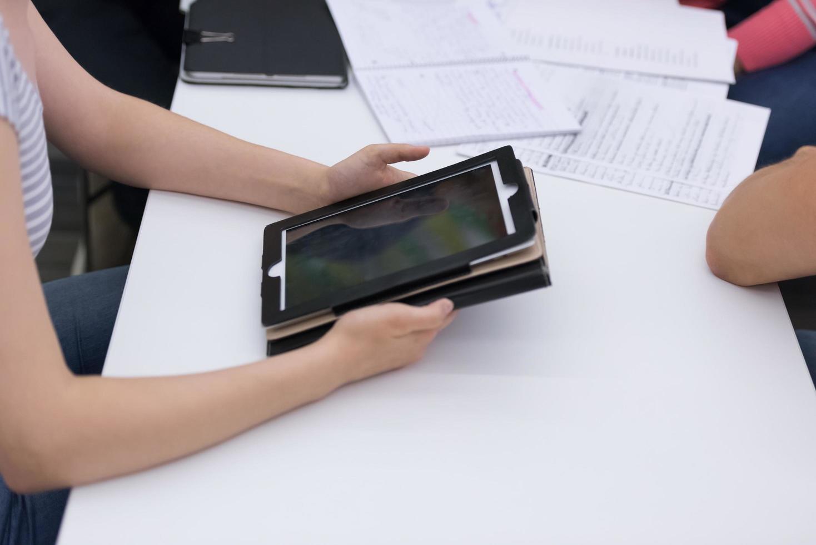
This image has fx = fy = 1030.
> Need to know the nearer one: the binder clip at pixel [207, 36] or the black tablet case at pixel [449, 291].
the black tablet case
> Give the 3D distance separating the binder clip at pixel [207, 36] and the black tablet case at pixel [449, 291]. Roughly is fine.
0.52 metres
